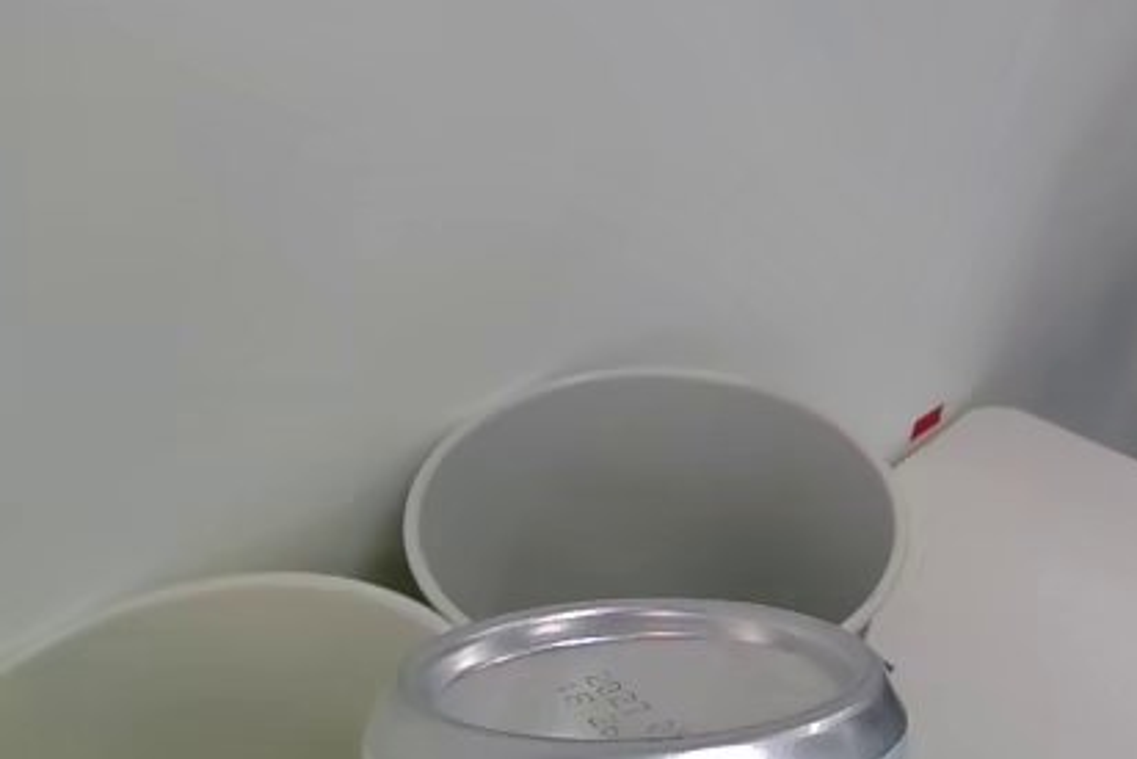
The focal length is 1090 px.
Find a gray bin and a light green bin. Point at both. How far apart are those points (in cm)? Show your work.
Gray bin: at (658, 492), depth: about 55.4 cm
Light green bin: at (166, 727), depth: about 42.7 cm
Offset in the image plane: about 21.6 cm
Depth offset = 55.4 - 42.7 = 12.7 cm
Straight-line distance = sqrt(offset in the image plane^2 + depth offset^2) = sqrt(21.6^2 + 12.7^2) = 25.1 cm
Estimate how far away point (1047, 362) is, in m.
0.923
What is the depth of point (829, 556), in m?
0.498
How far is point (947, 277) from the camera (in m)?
0.738
